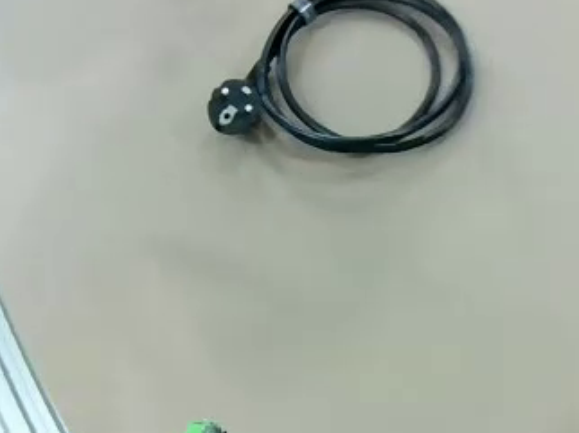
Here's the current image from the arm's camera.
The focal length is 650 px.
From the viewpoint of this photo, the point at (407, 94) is 0.459 m away.
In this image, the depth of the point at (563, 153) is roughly 0.415 m.
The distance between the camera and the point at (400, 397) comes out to 0.382 m.
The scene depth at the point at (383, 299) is 0.407 m.
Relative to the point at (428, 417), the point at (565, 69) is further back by 0.066 m.
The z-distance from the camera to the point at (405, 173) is 0.436 m.
